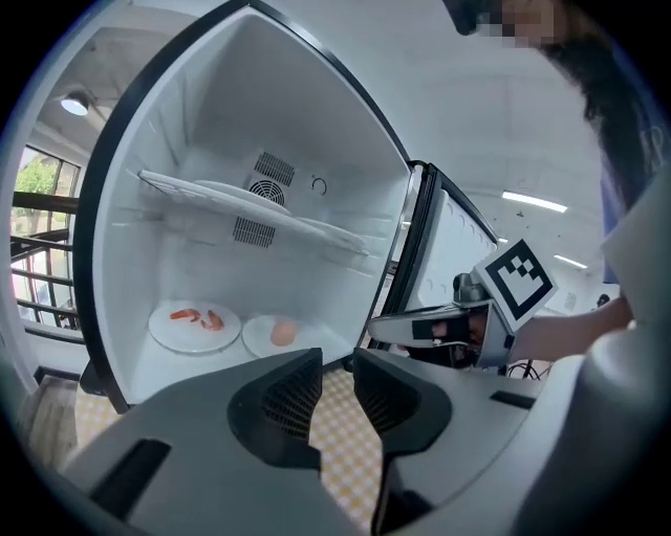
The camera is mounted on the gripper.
* **additional distance the spot at [253, 258] beyond the shrimp plate located at [193, 324]:** 12.3 cm
* **the spot at [407, 132] rearward offset from the spot at [418, 164]:** 129.9 cm
